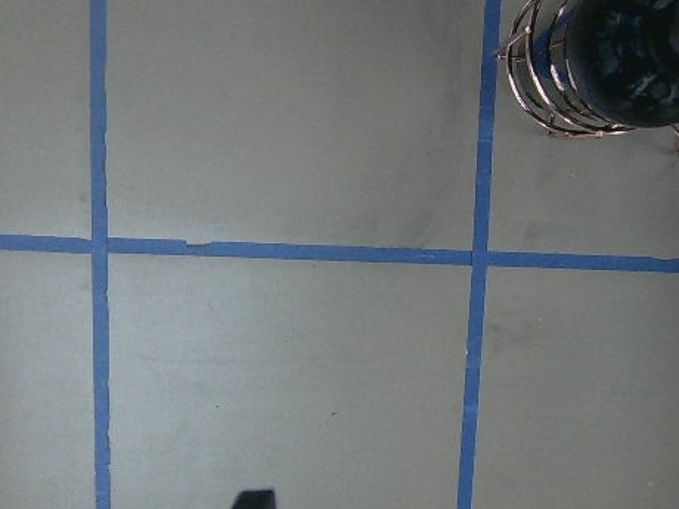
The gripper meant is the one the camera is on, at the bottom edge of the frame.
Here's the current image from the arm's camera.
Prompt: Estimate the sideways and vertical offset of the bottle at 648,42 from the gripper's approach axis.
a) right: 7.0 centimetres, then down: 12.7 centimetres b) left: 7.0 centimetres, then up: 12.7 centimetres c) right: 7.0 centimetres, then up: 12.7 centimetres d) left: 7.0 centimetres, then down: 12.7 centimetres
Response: c)

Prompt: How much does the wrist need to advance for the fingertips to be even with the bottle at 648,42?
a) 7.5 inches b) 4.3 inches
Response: b)

